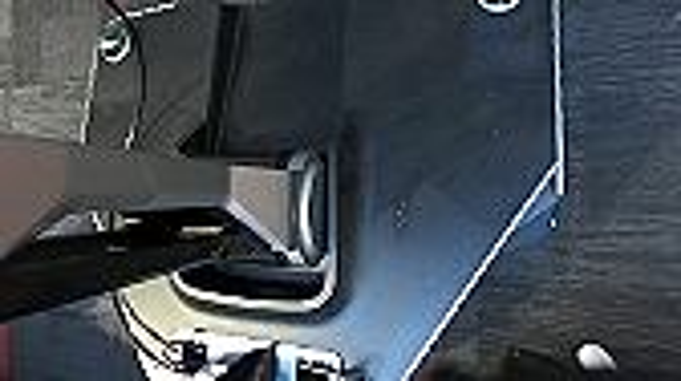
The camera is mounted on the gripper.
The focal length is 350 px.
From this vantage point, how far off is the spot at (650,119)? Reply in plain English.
Roughly 573 millimeters from the viewpoint.

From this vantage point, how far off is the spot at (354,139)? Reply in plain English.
Roughly 415 millimeters from the viewpoint.

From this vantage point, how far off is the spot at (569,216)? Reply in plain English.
Roughly 608 millimeters from the viewpoint.

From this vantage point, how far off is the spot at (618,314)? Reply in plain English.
Roughly 575 millimeters from the viewpoint.

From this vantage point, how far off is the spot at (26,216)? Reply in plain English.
Roughly 140 millimeters from the viewpoint.

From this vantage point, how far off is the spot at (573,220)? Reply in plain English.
Roughly 605 millimeters from the viewpoint.

